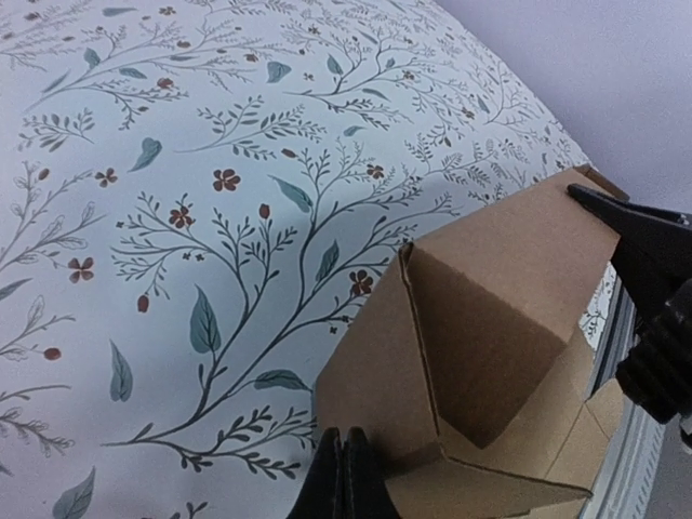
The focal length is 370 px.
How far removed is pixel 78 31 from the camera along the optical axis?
203 millimetres

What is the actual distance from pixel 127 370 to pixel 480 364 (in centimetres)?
13.8

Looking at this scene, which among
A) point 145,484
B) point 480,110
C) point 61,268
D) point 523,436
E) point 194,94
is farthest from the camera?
point 480,110

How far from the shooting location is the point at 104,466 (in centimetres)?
11.2

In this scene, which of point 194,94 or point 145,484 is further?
point 194,94

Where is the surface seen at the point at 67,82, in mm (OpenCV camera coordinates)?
(-184, -115, 181)

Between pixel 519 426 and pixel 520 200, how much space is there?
0.484 feet

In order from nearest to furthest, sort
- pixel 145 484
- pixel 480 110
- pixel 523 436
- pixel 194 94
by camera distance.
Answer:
1. pixel 145 484
2. pixel 523 436
3. pixel 194 94
4. pixel 480 110

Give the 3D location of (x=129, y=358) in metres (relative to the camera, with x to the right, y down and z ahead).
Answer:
(-0.092, 0.045, 0.137)

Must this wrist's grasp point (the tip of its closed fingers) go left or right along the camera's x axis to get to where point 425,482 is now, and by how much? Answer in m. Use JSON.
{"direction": "right", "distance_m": 0.021}

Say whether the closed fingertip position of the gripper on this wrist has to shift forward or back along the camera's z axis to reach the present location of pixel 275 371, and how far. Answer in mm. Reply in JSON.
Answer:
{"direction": "forward", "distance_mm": 70}

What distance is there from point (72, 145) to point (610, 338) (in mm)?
464

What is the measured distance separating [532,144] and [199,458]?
0.458 m

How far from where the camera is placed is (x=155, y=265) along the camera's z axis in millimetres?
161

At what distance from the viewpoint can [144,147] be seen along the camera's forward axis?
186mm

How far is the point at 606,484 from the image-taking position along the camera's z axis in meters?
0.208

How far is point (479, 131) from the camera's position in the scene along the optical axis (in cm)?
35.1

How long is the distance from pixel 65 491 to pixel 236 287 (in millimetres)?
126

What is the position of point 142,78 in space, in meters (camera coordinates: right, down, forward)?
(-0.137, -0.120, 0.208)

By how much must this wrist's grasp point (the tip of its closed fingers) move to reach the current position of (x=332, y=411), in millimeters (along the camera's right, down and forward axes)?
(-4, 7, 38)

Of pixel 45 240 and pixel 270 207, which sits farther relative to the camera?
pixel 270 207

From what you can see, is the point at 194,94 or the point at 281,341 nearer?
the point at 281,341

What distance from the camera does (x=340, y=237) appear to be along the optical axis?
213mm

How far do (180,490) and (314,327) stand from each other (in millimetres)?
101

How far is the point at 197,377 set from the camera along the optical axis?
5.78 inches

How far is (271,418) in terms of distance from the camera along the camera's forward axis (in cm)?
15.2

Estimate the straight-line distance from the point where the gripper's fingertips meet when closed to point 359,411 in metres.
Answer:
0.015
